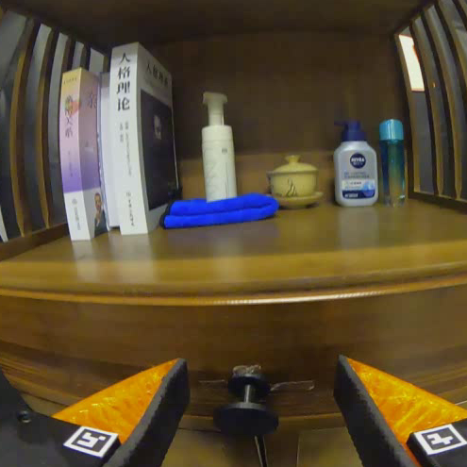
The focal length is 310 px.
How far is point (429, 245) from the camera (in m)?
0.218
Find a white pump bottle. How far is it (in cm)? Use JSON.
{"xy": [218, 148], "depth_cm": 38.5}
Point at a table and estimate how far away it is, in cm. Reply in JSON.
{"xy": [315, 254], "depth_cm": 22.0}
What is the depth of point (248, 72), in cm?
44.7
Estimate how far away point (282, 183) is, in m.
0.410
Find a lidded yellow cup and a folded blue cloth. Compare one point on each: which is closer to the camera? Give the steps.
Lidded yellow cup: at (293, 178), depth ~ 40.5 cm
Folded blue cloth: at (222, 208), depth ~ 35.1 cm
Depths: 35.1 < 40.5
Closer to the camera: folded blue cloth
